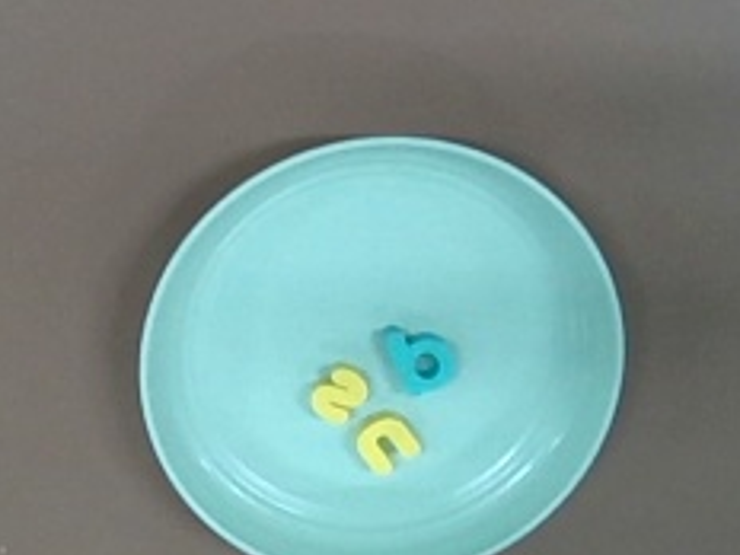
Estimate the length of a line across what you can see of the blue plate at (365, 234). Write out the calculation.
Physical size ≈ 19.7 cm
Edge pixels: (141, 360), (620, 360)
Size in pixels = 620 - 141 = 479 px
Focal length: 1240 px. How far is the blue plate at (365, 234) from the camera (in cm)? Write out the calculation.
Distance from the camera = focal length * physical size / size in pixels = 1240 * 19.7 / 479 = 51.0 cm
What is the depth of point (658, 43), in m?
0.495
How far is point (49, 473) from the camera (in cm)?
53.9
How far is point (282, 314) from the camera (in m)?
0.516
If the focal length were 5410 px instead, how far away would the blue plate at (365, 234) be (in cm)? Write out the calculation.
Distance from the camera = focal length * physical size / size in pixels = 5410 * 19.7 / 479 = 222.5 cm
